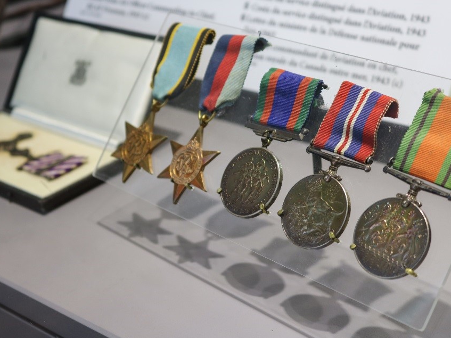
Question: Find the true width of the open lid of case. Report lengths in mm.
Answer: 97 mm

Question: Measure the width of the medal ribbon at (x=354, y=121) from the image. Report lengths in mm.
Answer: 37 mm

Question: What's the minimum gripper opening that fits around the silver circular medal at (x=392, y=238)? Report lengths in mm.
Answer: 37 mm

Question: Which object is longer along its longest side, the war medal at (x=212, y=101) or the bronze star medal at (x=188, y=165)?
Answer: The war medal

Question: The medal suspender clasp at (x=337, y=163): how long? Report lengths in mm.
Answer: 32 mm

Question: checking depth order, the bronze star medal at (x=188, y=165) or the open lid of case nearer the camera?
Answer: The bronze star medal

